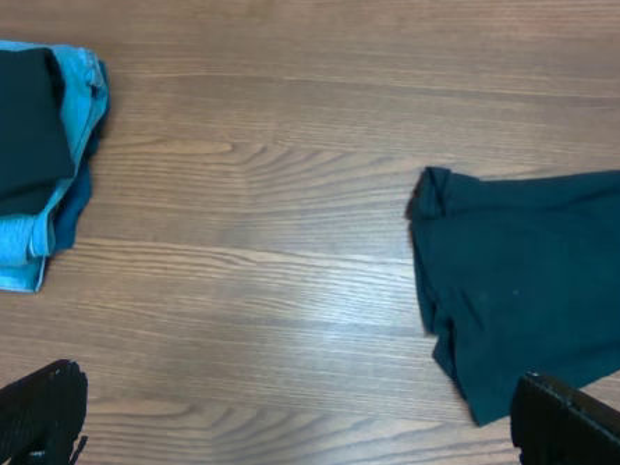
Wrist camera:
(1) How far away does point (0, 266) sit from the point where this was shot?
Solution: 43.8 cm
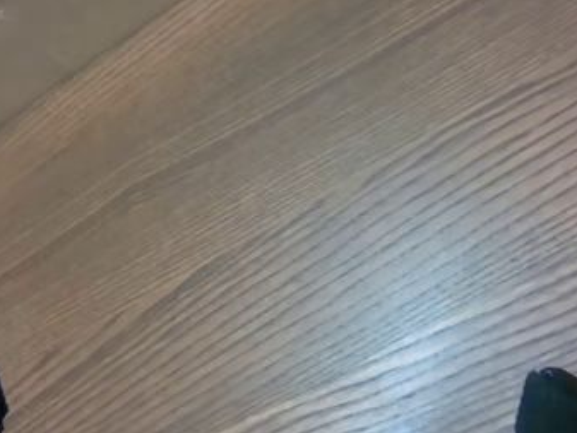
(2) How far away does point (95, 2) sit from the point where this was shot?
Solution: 49.3 cm
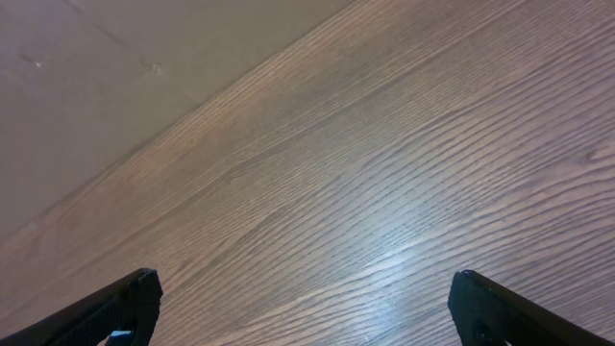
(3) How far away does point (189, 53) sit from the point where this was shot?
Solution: 47.8 cm
